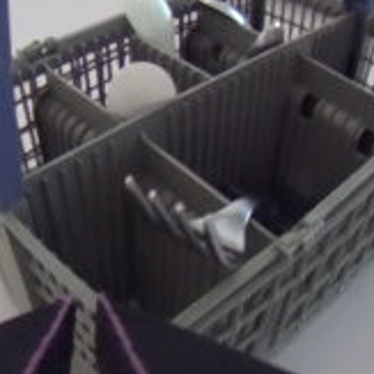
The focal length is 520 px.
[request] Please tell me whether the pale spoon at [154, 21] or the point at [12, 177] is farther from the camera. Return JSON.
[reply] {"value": "pale spoon at [154, 21]"}
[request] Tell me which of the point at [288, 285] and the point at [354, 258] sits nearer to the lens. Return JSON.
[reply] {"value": "point at [288, 285]"}
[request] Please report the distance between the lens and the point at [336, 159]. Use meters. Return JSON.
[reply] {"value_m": 0.257}
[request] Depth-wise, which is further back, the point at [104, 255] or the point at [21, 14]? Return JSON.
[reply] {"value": "point at [21, 14]"}
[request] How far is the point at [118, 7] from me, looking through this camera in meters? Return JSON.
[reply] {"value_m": 0.523}
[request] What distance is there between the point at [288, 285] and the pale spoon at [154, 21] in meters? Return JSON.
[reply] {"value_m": 0.143}
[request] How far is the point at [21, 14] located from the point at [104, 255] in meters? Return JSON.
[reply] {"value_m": 0.391}
